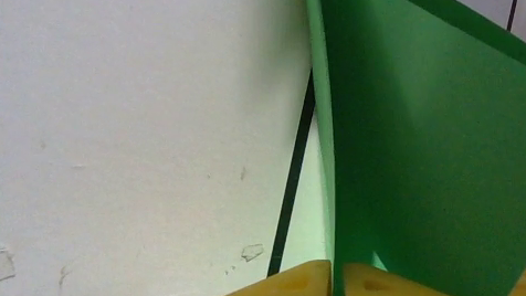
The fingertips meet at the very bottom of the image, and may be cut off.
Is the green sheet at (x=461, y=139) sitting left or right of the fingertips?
Right

